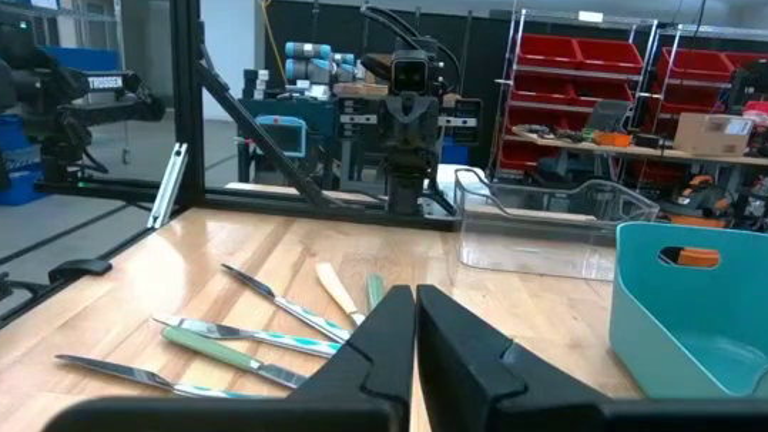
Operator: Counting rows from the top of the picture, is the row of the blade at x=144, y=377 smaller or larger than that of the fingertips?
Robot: Larger
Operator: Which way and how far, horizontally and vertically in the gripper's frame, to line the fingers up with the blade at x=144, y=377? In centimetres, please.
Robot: Left by 18.0 cm; down by 17.7 cm
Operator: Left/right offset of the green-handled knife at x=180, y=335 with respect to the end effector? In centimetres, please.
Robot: Left by 17.3 cm
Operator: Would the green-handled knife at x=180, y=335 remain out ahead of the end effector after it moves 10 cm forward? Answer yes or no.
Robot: Yes
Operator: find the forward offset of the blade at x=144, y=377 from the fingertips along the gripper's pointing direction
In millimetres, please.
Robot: About 189 mm
